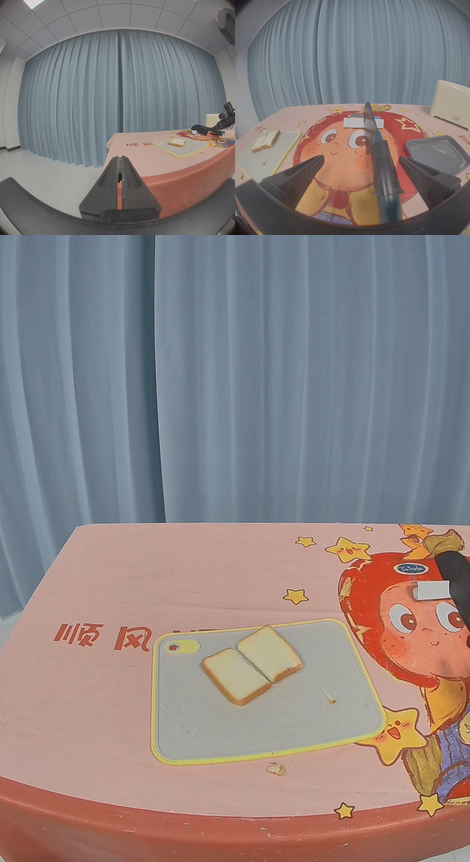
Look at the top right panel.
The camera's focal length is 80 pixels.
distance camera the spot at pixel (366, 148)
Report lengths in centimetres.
16.1cm
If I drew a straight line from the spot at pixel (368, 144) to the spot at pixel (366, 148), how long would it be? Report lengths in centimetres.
1.4cm
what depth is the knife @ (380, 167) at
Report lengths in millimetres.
70mm
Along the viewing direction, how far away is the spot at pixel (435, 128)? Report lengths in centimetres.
17.9cm
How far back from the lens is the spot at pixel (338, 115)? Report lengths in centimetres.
33.0cm
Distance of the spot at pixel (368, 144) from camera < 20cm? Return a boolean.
True
